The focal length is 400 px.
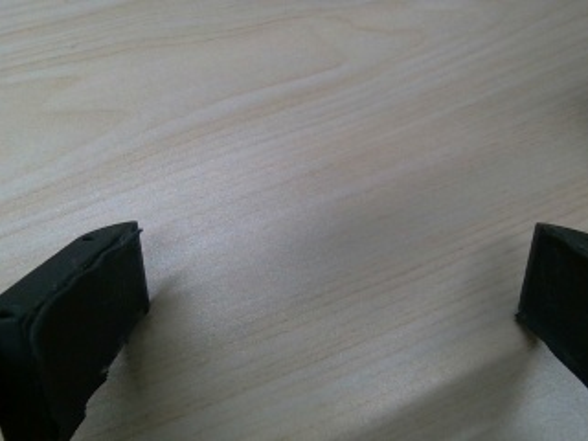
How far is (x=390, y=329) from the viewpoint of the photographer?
0.10 metres

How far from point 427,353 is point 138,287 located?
0.07 meters

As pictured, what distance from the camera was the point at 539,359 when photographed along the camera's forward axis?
94mm

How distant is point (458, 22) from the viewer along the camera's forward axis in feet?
0.48

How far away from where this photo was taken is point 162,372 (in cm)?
9.3

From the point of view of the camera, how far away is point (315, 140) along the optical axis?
0.402 feet

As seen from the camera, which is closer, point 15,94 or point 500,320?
point 500,320

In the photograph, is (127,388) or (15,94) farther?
(15,94)

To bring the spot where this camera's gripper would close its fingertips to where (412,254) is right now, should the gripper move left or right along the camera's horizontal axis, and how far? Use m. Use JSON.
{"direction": "right", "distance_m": 0.020}

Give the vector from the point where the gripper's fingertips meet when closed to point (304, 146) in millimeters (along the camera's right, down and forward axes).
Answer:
(-8, -30, 8)

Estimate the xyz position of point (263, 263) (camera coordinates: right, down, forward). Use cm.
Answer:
(-0.8, 1.1, 10.5)

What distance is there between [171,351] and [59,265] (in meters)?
0.04

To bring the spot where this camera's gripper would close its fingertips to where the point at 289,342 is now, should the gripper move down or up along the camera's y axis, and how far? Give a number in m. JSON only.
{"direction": "down", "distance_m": 0.022}

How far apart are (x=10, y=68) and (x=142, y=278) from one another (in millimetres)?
104

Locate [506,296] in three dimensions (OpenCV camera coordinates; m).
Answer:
(0.054, 0.020, 0.101)

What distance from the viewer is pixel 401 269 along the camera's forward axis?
0.10 meters

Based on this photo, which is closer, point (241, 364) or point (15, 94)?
point (241, 364)

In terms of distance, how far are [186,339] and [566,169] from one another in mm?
118

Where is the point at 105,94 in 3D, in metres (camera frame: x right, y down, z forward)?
(-0.062, -0.041, 0.131)

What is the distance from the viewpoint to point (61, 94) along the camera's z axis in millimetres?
131

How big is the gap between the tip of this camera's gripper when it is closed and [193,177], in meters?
0.04

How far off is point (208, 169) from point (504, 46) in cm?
11.3

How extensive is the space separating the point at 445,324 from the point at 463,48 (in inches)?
3.88

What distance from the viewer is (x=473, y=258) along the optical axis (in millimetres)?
106

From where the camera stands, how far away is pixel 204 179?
0.382 ft
